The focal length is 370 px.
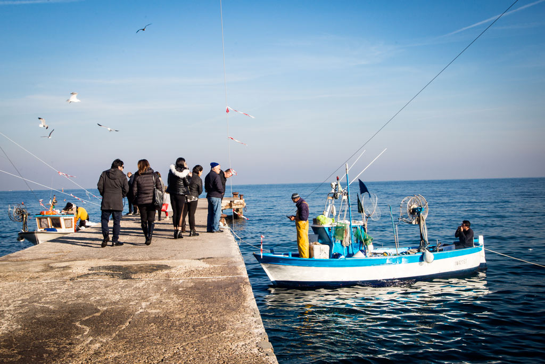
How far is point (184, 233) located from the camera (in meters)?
10.3

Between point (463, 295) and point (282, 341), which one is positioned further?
point (463, 295)

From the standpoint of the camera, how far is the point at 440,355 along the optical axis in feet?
25.6

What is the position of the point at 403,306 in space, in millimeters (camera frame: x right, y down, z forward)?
(3885, 3688, 10820)

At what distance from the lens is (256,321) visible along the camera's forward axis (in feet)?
11.0

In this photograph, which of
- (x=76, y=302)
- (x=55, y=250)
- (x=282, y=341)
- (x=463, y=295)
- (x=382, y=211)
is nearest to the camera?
(x=76, y=302)

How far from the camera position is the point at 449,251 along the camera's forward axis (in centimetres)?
1318

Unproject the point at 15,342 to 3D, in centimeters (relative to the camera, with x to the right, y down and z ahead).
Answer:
(-206, 128, 292)

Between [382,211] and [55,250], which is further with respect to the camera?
[382,211]

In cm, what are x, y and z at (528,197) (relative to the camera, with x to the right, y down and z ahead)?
(4357, 271, 6212)

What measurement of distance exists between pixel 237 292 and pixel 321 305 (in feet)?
24.3

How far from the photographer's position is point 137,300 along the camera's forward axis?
12.8 ft

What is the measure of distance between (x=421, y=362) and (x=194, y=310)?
19.6 feet

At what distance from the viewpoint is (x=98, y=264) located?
574cm

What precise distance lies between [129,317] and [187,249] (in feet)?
12.3

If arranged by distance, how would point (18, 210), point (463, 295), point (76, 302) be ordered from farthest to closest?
point (18, 210), point (463, 295), point (76, 302)

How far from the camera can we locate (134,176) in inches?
361

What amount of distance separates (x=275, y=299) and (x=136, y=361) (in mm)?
9427

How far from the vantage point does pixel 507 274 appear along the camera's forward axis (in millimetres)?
14375

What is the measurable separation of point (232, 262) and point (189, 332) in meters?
2.59

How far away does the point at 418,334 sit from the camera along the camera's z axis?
885 centimetres

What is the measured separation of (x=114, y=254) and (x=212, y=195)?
3769 mm

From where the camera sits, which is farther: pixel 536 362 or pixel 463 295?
pixel 463 295
